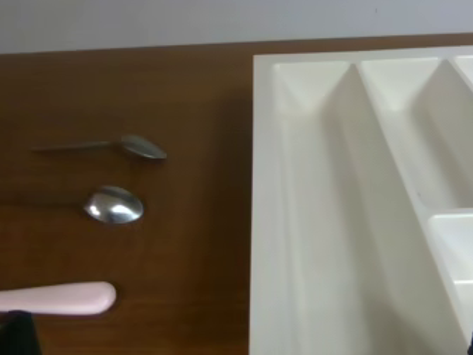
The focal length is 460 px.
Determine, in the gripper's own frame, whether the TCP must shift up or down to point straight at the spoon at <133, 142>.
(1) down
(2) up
1
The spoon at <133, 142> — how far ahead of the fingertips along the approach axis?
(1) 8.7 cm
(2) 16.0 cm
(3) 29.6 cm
3
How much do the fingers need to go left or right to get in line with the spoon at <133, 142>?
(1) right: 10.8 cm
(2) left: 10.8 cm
2
